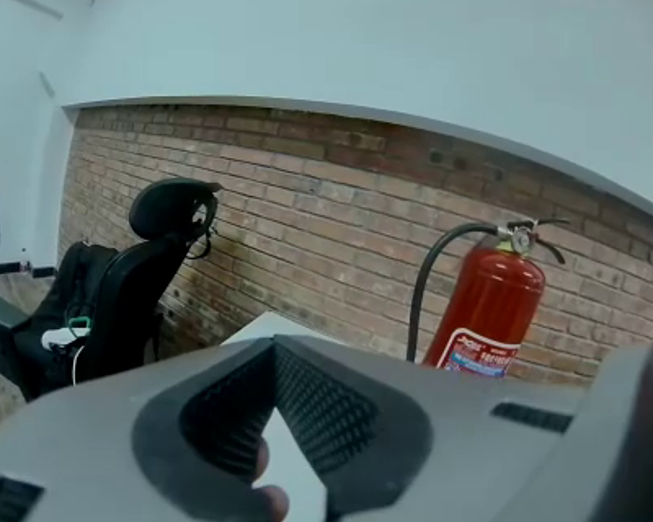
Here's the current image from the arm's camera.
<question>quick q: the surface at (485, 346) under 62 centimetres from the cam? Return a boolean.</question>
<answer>True</answer>
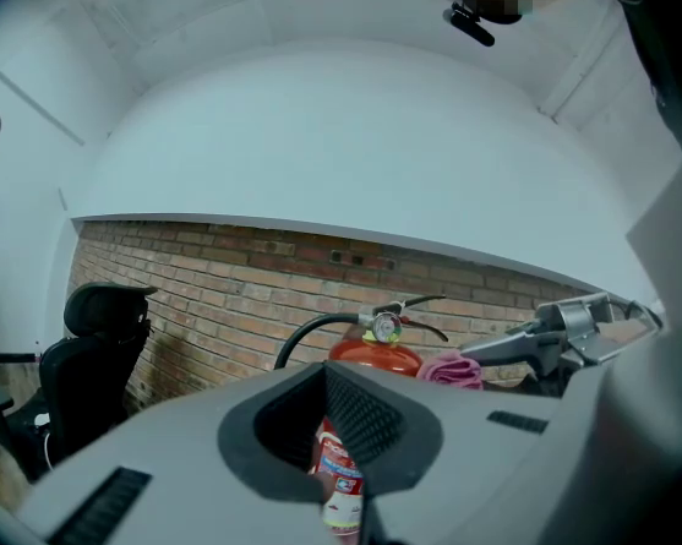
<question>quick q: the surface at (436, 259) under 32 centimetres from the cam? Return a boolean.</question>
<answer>False</answer>
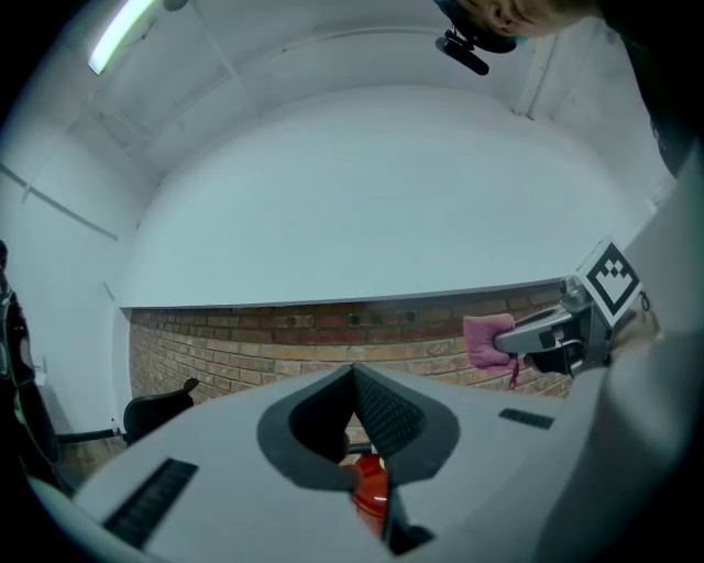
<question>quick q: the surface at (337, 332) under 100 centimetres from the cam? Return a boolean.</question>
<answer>True</answer>
